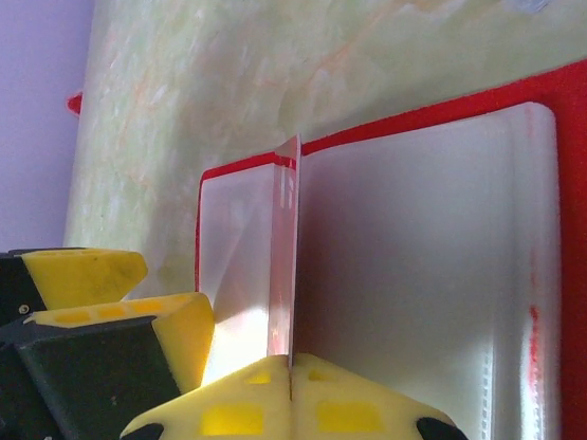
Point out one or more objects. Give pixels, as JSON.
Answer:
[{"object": "thin red credit card", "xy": [285, 248]}]

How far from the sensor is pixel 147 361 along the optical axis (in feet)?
0.415

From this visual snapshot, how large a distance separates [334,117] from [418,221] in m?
0.052

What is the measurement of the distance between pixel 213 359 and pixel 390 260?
0.303ft

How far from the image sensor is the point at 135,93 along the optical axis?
31.5 centimetres

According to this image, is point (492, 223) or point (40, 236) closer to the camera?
point (492, 223)

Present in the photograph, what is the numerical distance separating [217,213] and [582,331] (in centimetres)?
12.3

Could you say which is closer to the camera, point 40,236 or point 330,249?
point 330,249

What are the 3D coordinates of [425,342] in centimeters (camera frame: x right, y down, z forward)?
(2.9, 2.7, 9.0)

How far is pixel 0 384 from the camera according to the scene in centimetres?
10.8

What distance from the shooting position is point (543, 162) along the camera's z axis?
7.6cm

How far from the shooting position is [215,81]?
0.669 ft

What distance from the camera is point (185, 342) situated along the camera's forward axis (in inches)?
5.43

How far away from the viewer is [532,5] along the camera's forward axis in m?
0.087

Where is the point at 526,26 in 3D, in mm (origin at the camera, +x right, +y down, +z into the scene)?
(49, -41, 87)

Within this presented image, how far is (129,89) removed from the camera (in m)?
0.330

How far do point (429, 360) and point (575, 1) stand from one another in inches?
3.05

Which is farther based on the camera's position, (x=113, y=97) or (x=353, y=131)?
(x=113, y=97)
